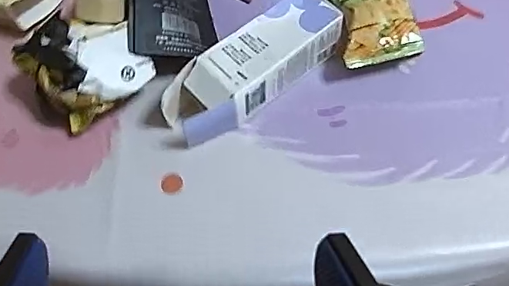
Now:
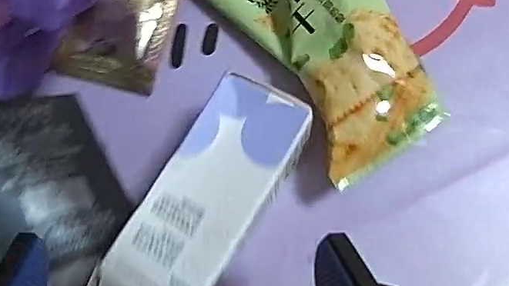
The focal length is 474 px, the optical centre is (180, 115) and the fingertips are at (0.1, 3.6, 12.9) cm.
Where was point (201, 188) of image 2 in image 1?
[270, 34]
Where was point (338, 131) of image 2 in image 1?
[355, 34]
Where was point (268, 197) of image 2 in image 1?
[306, 49]
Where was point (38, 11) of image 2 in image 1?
out of view
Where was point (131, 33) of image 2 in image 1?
out of view
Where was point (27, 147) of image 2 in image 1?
out of view
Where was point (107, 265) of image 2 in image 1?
[202, 57]
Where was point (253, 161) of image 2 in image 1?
[303, 28]
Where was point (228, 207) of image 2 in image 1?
[282, 45]
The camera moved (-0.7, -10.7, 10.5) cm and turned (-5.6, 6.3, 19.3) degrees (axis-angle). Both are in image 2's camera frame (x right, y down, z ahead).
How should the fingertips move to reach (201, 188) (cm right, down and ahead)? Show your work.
Match in image 1: (270, 34)
Lens distortion: small
Corrected for the turn = (270, 34) rotated by (5.6, -6.3, -19.3) degrees = (179, -30)
Shift in y = -30 - 188 = -218 px
Pixels from centre = -30 - 115 = -145 px
Depth = (focal length * move down - pixels from centre * move ahead) / shift = (474 * (-10.7) - (-145) * 10.5) / (-218) = (-5071.8 - (-1522.5)) / (-218) = -3549.3 / (-218) = 16.3 cm
Right of the camera = (x - centre x) * depth / focal length = (201 - 180) * 16.3 / 474 = 0.7 cm
Down from the camera = (y - centre y) * depth / focal length = (188 - 115) * 16.3 / 474 = 2.5 cm
From the fingertips = (right, down, depth) - fingertips = (0.7, 2.5, 16.3) - (0.1, 3.6, 12.9) = (0.6, -1.1, 3.4) cm
Is that point where the fingertips would close? no
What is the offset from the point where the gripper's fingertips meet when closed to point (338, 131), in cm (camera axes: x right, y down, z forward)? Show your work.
Match in image 1: (355, 34)
Lens distortion: too large to triangulate
Depth ~ 16.1 cm
Right of the camera ~ 5.6 cm
Down from the camera ~ 0.6 cm
From the fingertips = (right, down, depth) - fingertips = (5.6, 0.6, 16.1) - (0.1, 3.6, 12.9) = (5.5, -3.0, 3.2) cm
Is that point where the fingertips would close? no
